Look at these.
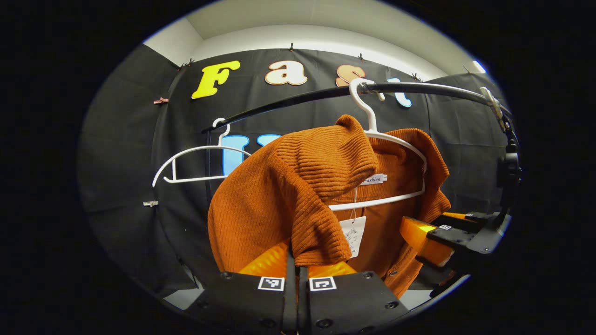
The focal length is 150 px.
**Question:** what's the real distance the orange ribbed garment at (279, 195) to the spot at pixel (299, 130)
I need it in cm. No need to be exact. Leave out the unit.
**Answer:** 62

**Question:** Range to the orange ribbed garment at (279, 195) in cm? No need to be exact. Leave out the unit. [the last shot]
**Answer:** 13

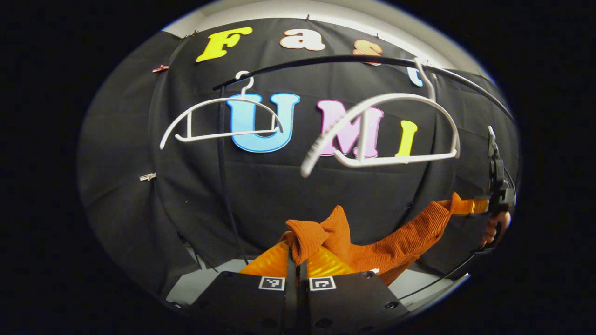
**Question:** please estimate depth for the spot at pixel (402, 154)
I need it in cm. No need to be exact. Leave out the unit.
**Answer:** 72

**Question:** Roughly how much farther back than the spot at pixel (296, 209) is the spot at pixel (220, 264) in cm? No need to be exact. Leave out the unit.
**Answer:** 19

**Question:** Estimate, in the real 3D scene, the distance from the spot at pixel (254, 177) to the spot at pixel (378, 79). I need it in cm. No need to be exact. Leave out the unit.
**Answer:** 91

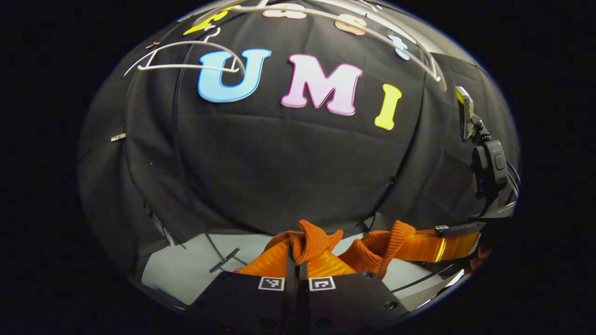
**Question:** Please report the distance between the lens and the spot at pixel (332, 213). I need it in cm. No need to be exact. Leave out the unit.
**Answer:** 93

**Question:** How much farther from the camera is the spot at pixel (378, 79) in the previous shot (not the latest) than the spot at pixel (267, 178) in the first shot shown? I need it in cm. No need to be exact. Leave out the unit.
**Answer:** 45

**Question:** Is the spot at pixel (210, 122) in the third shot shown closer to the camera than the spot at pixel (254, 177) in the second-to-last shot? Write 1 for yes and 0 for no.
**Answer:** 1

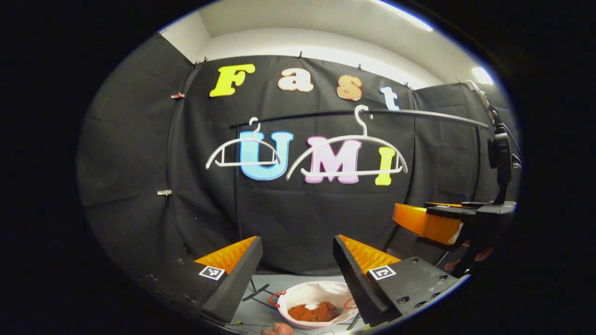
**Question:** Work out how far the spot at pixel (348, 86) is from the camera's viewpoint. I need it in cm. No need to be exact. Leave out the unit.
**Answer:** 88

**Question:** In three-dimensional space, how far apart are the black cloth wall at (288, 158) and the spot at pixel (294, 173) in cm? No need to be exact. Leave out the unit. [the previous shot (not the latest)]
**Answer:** 9

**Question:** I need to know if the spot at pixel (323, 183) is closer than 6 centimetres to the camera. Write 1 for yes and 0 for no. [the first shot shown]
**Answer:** 0

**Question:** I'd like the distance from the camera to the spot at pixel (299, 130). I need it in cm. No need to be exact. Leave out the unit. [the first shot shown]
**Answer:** 70

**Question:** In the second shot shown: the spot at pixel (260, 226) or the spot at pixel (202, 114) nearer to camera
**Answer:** spot at pixel (202, 114)

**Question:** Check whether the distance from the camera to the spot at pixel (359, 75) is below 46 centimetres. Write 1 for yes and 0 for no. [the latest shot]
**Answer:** 0

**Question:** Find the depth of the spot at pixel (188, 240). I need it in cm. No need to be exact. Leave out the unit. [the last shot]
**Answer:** 76

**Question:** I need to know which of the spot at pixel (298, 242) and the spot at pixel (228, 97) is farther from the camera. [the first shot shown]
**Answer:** spot at pixel (228, 97)

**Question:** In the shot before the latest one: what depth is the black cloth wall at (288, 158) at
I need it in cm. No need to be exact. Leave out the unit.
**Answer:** 67

